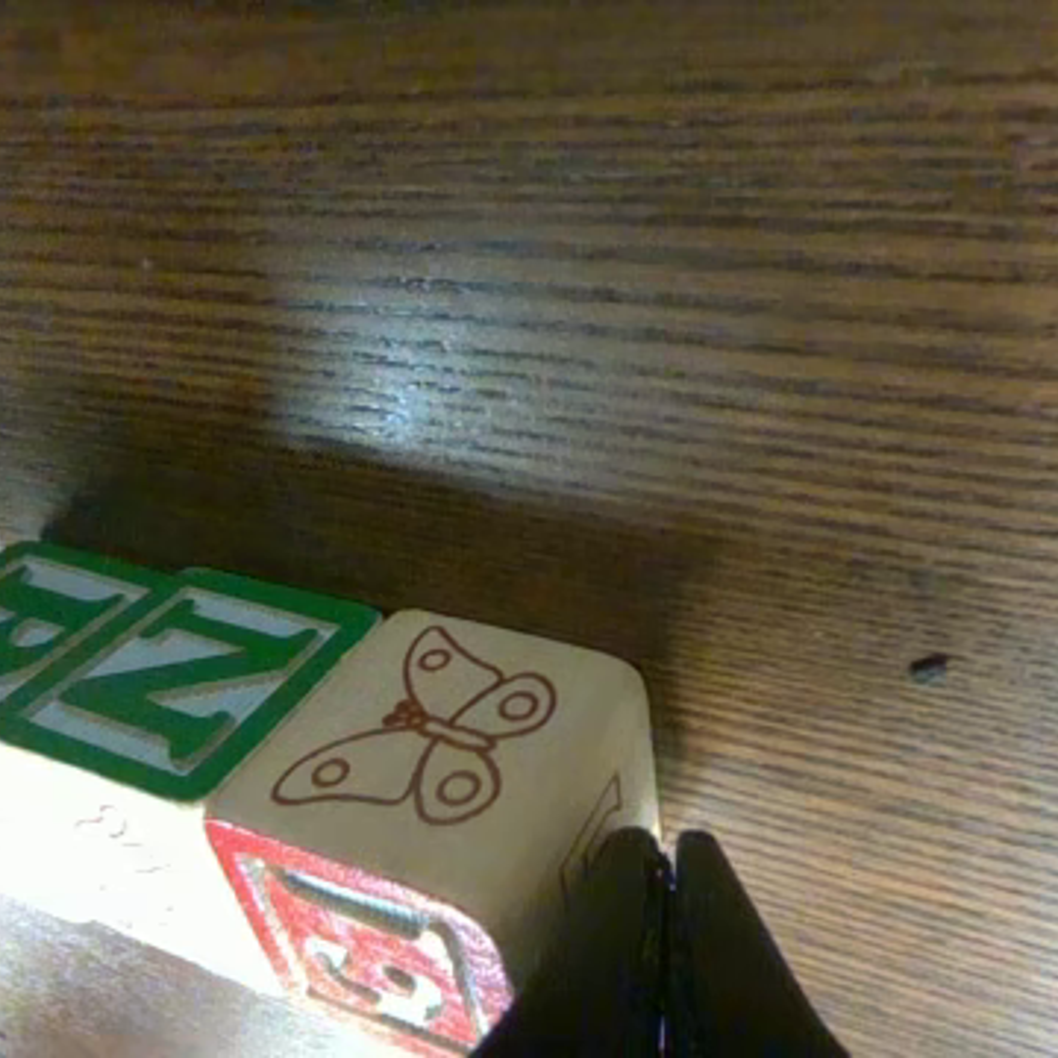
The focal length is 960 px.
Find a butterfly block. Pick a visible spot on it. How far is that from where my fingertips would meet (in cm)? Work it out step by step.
Where the fingertips would meet: at (653, 876), depth ≈ 9.5 cm
Butterfly block: at (412, 821), depth ≈ 8.1 cm
Forward = object depth - fingertip depth = 8.1 - 9.5 = -1.4 cm
Right of the fingertips ≈ -2.0 cm
Down from the fingertips ≈ -1.0 cm
Distance = √(forward² + right² + down²) = √((-1.4)² + (-2.0)² + (-1.0)²) = 2.6 cm
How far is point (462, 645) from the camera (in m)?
0.098
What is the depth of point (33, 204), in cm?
9.3
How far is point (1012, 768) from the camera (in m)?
0.084
